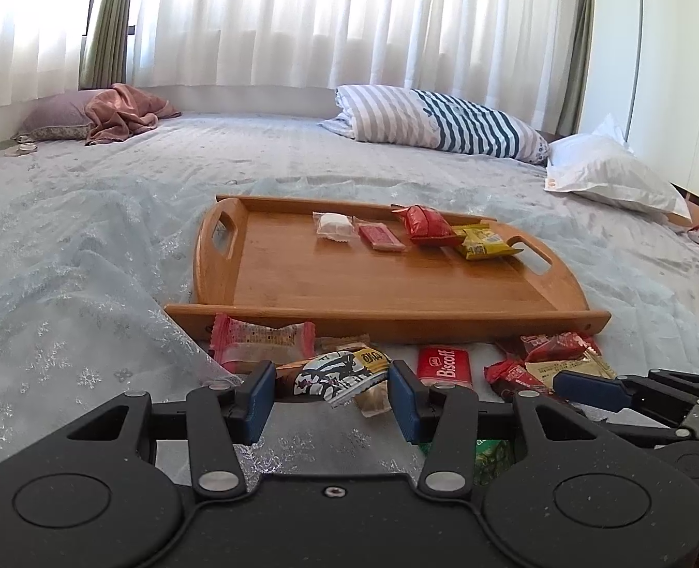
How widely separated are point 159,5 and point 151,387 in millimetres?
1843

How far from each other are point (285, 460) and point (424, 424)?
103 millimetres

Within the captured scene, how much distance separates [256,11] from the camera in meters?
1.373

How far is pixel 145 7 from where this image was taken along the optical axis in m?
1.234

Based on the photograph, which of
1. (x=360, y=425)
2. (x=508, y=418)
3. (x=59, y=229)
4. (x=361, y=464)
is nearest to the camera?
(x=508, y=418)

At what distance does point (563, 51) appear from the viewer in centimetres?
157.1

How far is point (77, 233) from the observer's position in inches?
13.79

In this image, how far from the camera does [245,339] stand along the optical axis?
0.222m

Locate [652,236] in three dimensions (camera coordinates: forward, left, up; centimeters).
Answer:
(78.3, -80.3, 11.9)

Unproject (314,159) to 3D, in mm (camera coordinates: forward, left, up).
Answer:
(824, 77, 276)

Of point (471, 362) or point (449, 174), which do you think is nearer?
point (471, 362)

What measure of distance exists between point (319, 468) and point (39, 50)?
149.9 centimetres

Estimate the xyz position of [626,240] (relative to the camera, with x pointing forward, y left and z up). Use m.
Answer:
(0.681, -0.604, 0.090)

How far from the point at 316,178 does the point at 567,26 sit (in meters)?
1.952

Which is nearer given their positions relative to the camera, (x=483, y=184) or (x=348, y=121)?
(x=483, y=184)

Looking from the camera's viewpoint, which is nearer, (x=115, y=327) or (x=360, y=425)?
(x=360, y=425)

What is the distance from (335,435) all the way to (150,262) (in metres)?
0.224

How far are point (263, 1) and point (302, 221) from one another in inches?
60.14

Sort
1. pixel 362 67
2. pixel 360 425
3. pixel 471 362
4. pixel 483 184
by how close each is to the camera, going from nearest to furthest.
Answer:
pixel 360 425, pixel 471 362, pixel 483 184, pixel 362 67

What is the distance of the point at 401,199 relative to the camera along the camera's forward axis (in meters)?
0.585

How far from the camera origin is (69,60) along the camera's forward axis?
0.998 m

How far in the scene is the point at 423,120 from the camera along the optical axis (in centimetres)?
127.8

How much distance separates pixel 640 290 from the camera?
439 mm
